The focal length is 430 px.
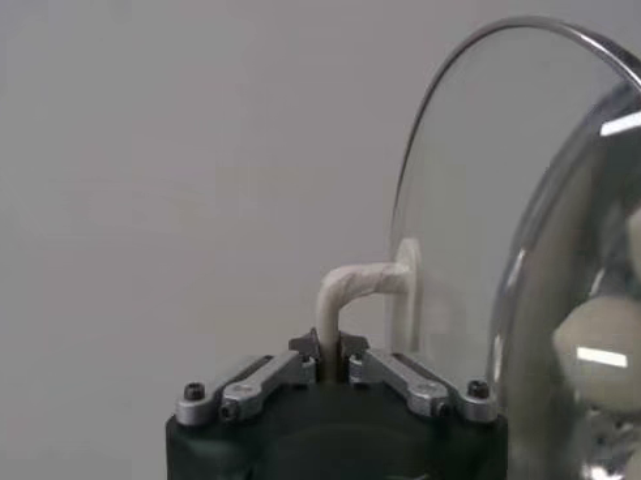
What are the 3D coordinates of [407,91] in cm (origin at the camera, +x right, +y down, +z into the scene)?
(10.8, -18.3, 53.7)

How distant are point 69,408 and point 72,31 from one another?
0.481 meters

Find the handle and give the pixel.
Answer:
(355, 287)

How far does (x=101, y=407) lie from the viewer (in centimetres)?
52.0

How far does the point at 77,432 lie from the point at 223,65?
1.626 ft

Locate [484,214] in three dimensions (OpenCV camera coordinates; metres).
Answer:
(0.197, -0.031, 0.526)

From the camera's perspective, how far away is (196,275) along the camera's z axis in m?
0.528

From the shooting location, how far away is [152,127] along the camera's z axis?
1.754ft

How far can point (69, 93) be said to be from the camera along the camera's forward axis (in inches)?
21.02

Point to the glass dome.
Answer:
(495, 234)

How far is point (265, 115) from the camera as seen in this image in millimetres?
536

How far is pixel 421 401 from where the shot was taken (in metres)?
0.153

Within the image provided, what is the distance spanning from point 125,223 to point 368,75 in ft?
1.172

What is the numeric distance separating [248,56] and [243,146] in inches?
4.55

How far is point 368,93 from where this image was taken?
53.7 cm

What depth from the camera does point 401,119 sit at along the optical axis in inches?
21.08
